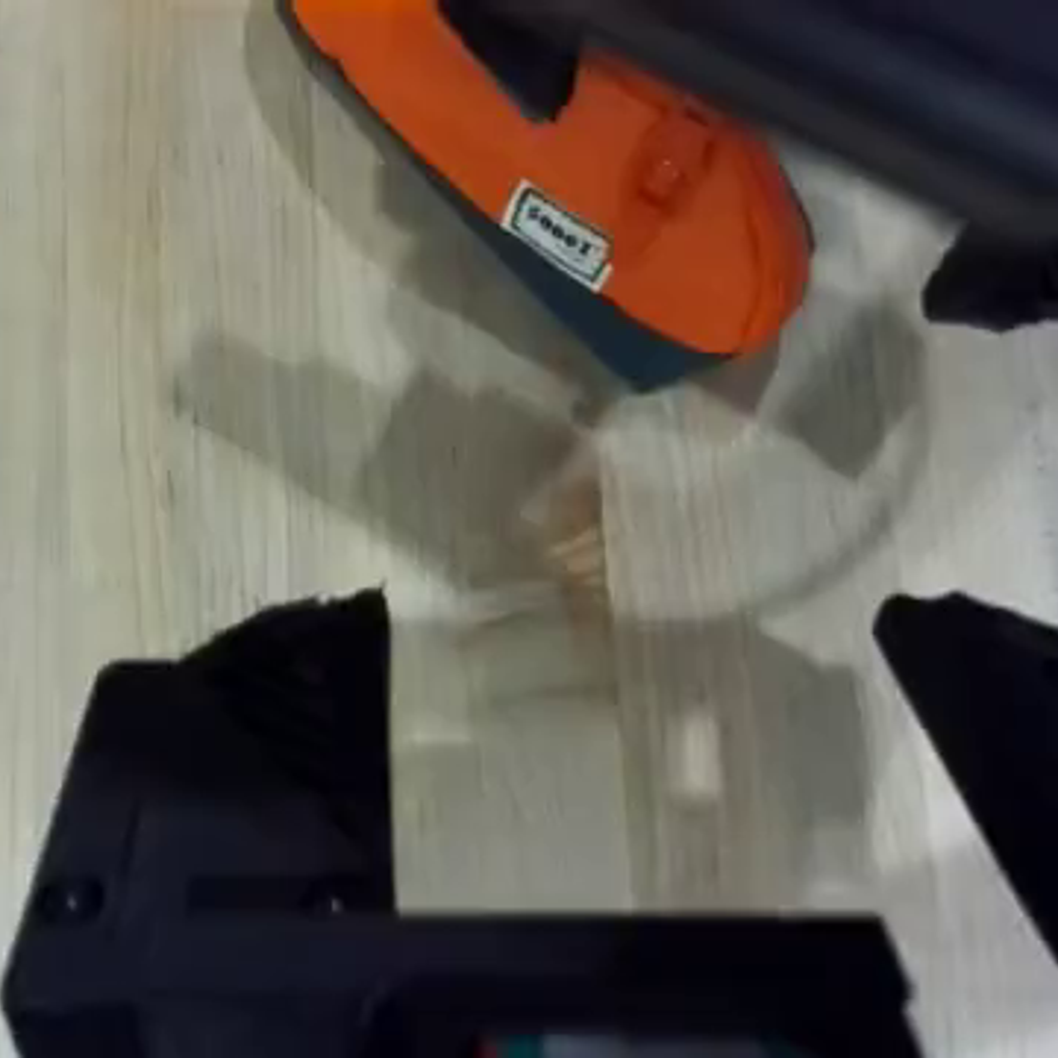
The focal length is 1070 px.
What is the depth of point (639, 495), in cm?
35.3
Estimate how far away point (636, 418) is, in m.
0.356
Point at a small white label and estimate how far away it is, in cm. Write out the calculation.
Position in the image: (551, 230)
Edges: (508, 201), (610, 270)
Size in pixels = sqrt((610 - 508)**2 + (270 - 201)**2) = 123 px
True size ~ 3.8 cm
Depth = focal length * true size / size in pixels = 1070 * 3.8 / 123 = 33.1 cm
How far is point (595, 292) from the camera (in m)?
0.330
